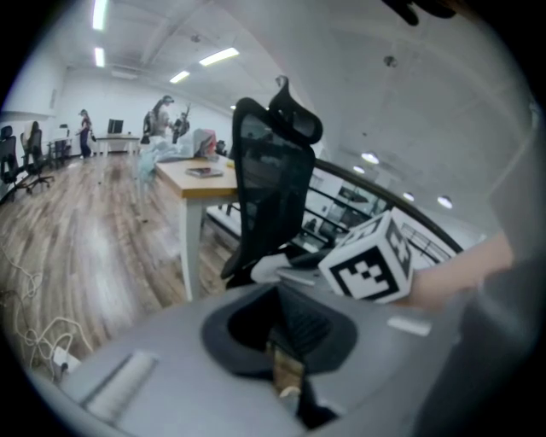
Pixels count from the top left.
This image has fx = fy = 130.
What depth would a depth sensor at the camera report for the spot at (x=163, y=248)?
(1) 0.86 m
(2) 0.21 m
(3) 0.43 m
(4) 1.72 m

(1)

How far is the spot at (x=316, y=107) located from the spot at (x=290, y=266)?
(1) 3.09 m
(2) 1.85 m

(1)

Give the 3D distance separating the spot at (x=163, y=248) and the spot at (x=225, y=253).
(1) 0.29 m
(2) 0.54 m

(2)

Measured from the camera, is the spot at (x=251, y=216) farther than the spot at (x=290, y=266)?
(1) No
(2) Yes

(2)

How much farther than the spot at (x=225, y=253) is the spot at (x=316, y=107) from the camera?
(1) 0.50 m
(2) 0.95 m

(2)

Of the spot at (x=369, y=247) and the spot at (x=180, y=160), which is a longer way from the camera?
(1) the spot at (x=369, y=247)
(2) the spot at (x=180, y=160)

(2)

